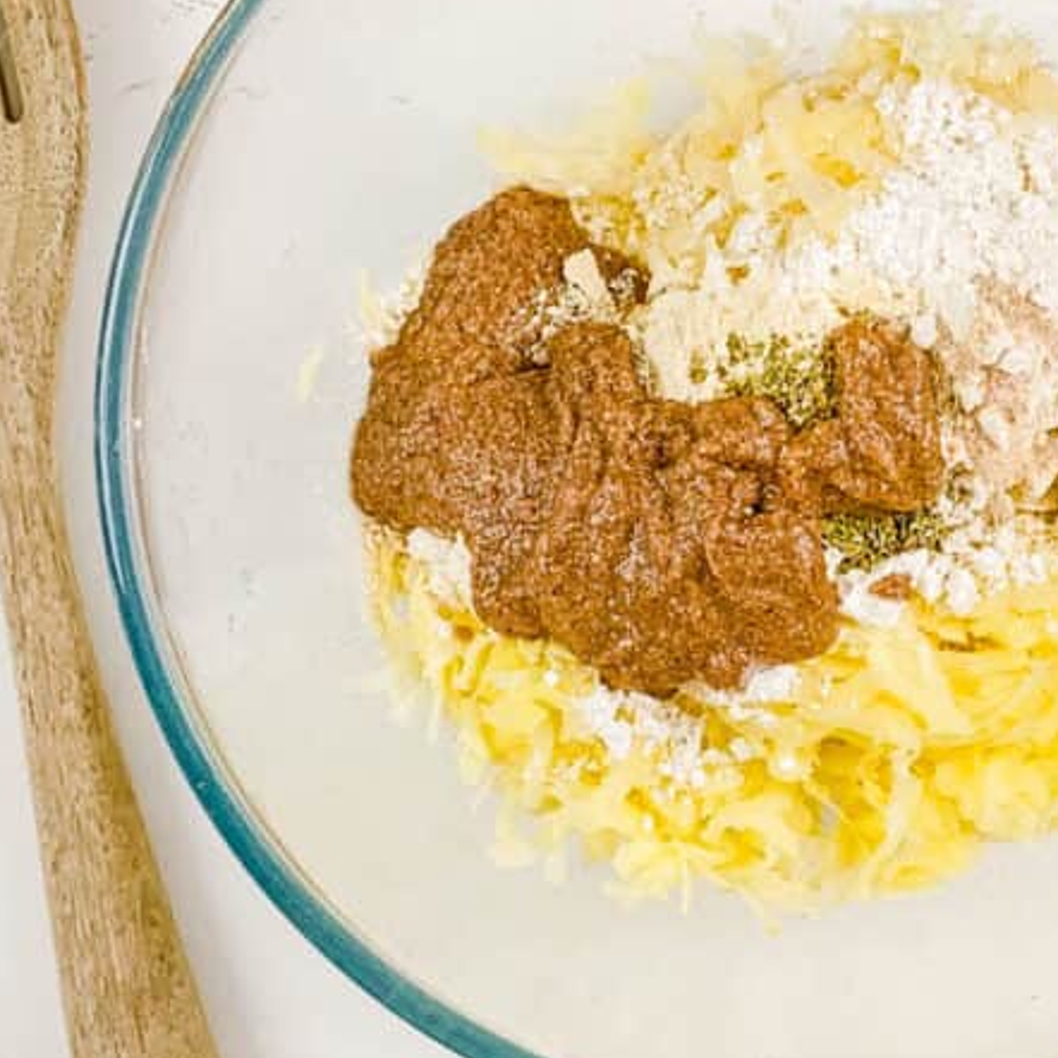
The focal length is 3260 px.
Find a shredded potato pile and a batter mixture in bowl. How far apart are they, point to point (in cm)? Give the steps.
Shredded potato pile: pixel (889, 676), depth ≈ 59.2 cm
Batter mixture in bowl: pixel (810, 467), depth ≈ 57.7 cm
Difference in the image plane ≈ 4.1 cm
Depth difference = 59.2 - 57.7 = 1.5 cm
Total distance = √(difference in the image plane² + depth difference²) = √(4.1² + 1.5²) = 4.4 cm
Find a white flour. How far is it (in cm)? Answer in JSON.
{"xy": [1013, 343], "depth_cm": 58.3}
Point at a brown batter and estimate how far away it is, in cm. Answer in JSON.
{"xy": [628, 465], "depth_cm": 58.0}
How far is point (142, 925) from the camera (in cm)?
62.8
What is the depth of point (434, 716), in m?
0.613
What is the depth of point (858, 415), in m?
0.577
